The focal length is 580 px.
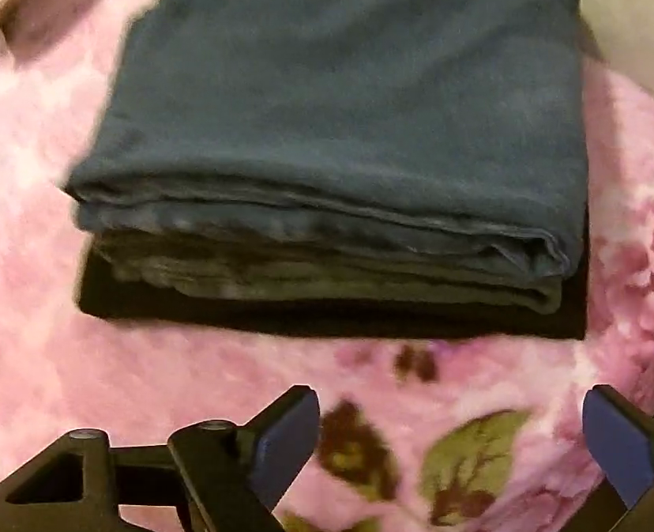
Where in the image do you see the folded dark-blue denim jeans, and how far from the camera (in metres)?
[353, 118], 0.340 metres

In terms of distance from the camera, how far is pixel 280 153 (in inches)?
12.32

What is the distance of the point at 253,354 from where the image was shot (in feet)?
1.276

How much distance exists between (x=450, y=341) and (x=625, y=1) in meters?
0.272

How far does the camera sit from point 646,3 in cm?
33.7

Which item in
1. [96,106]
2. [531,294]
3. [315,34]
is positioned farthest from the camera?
[96,106]

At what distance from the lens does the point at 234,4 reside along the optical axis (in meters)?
0.396

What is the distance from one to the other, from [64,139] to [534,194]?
1.815 ft

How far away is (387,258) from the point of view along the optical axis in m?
0.309

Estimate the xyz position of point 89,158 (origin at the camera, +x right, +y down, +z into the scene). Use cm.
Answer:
(-15.8, -6.8, 36.1)

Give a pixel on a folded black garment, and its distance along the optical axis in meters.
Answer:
(329, 316), 0.367 meters

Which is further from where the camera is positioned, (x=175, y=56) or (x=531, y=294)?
(x=175, y=56)

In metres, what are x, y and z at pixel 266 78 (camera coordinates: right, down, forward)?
(-0.042, -0.120, 0.370)

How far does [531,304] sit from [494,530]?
0.511 feet

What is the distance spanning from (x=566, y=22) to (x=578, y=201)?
0.159 meters

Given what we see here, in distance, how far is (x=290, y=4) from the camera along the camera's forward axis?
39.0 cm

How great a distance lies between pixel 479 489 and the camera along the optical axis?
0.306m

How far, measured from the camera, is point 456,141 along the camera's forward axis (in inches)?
12.40

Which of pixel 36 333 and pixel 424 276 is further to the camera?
pixel 36 333
